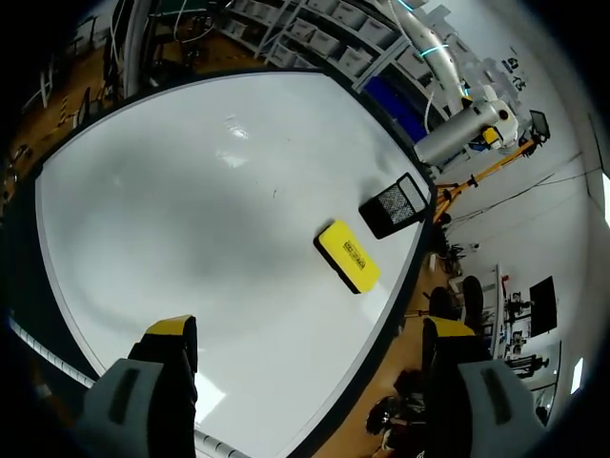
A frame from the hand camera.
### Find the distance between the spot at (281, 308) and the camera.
23.0 centimetres from the camera.

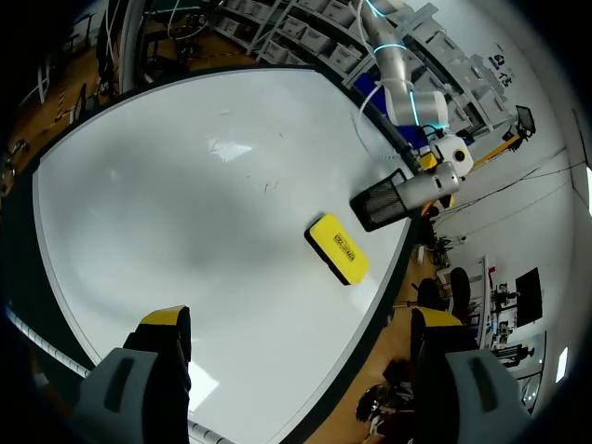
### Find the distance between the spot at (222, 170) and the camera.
26.0 centimetres from the camera.

